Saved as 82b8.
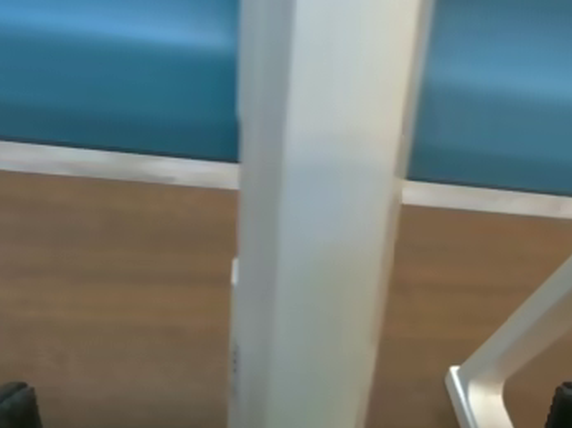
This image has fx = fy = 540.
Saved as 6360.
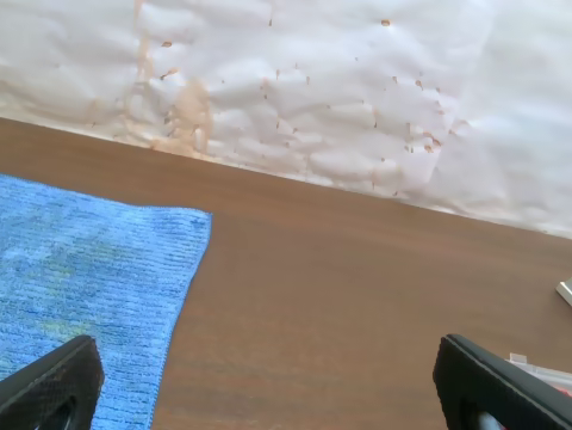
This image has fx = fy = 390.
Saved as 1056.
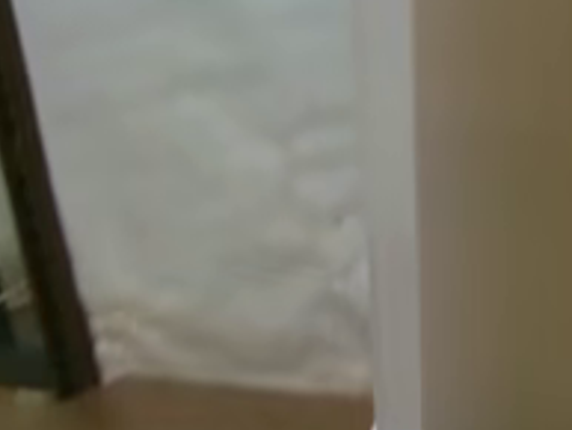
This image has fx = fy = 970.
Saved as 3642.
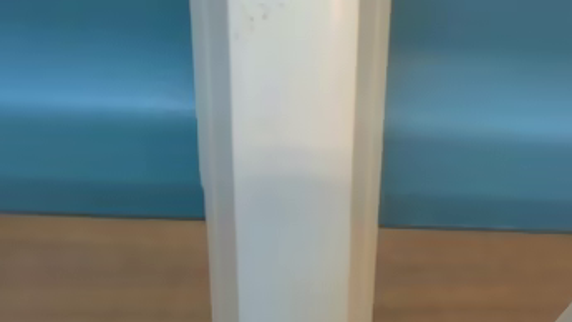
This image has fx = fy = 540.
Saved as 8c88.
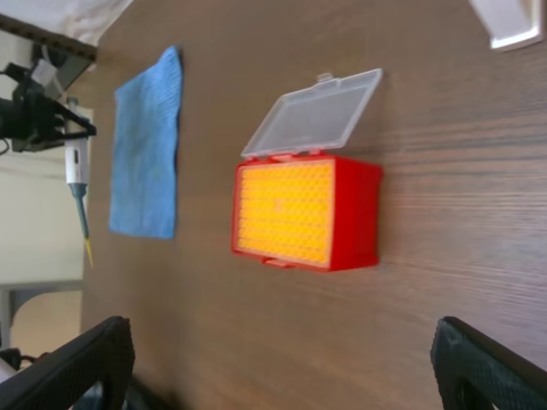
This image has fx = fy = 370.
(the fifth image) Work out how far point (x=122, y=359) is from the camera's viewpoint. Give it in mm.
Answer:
92 millimetres.
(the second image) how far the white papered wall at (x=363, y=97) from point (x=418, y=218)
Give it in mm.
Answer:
201 millimetres
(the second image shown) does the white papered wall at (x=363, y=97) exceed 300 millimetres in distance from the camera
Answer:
yes
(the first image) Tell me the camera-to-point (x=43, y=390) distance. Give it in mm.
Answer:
Its depth is about 286 millimetres.
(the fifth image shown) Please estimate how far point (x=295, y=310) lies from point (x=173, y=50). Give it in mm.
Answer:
Looks like 444 millimetres.
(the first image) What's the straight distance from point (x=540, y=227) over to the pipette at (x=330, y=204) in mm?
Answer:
Best guess: 465 millimetres.
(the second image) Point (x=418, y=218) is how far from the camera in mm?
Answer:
The depth is 610 millimetres.
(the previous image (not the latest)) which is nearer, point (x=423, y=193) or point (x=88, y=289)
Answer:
Going with point (x=423, y=193).
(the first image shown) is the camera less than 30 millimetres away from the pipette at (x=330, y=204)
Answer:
no
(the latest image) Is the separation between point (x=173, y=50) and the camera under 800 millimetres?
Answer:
yes
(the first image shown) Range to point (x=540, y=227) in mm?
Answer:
Somewhere near 478 millimetres.
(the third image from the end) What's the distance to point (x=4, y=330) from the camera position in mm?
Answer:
Depth: 1479 millimetres.
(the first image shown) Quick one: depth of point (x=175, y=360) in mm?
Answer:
Estimated at 313 millimetres.
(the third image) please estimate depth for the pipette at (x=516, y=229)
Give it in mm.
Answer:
63 millimetres or so.
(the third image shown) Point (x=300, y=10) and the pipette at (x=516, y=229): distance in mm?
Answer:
My estimate is 775 millimetres.
